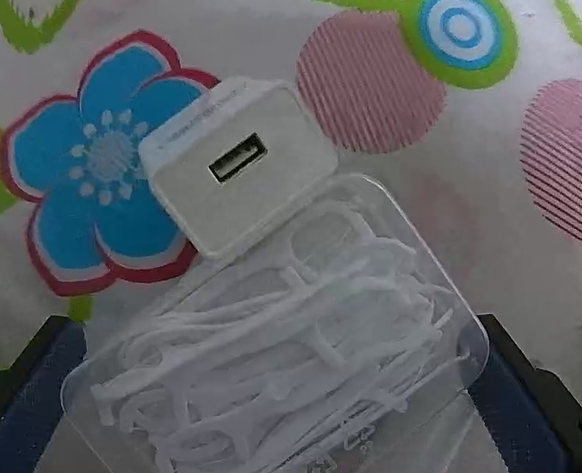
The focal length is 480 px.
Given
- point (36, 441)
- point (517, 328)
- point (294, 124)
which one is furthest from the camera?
point (517, 328)

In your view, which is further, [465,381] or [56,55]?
[56,55]

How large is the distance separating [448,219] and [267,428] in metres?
0.09

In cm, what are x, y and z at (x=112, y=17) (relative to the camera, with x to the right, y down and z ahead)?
(-6.9, -8.4, 16.3)

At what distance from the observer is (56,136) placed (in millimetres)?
157

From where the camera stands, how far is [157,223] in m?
0.15

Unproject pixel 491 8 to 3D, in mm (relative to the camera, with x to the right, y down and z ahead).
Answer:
(82, -90, 165)

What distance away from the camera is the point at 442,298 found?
0.332 feet

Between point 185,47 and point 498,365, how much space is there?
14.4 cm

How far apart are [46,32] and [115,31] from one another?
0.03 m

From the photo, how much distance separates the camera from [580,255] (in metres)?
0.15

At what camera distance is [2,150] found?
0.16 m

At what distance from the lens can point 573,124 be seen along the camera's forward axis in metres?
0.16

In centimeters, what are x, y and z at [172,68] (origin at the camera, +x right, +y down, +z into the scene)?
(-4.2, -6.0, 16.0)

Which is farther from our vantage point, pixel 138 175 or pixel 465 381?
pixel 138 175

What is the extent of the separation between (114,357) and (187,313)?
20 mm

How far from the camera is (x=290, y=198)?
0.358ft

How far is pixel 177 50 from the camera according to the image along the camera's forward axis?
0.16 m

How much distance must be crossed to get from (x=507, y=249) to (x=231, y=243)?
0.10 m

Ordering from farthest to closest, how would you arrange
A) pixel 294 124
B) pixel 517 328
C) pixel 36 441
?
1. pixel 517 328
2. pixel 294 124
3. pixel 36 441

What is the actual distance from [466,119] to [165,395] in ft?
0.43

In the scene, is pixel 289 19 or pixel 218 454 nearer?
pixel 218 454

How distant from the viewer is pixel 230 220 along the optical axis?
0.347ft
